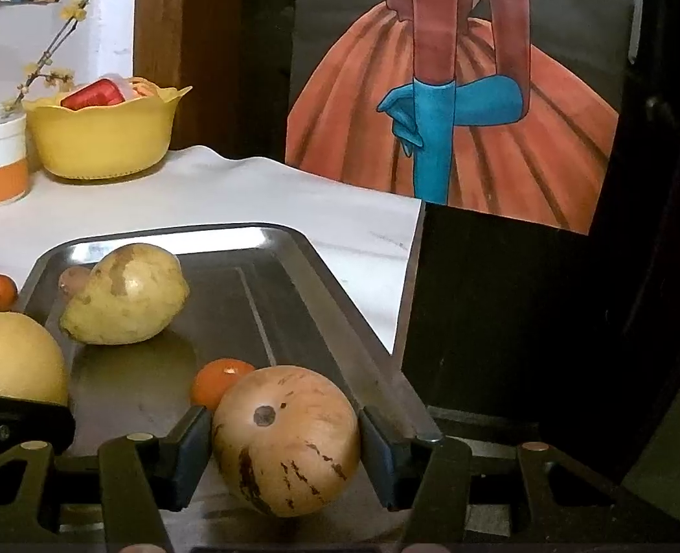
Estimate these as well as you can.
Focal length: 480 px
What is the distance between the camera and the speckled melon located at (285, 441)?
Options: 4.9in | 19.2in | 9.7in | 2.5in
4.9in
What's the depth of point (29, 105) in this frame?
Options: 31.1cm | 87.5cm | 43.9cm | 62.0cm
43.9cm
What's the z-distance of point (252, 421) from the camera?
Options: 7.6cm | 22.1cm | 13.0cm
13.0cm
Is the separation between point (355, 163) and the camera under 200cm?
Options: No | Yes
Yes
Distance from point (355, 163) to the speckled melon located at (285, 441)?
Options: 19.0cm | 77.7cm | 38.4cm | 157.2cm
77.7cm
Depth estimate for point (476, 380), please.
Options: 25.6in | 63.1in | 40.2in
40.2in
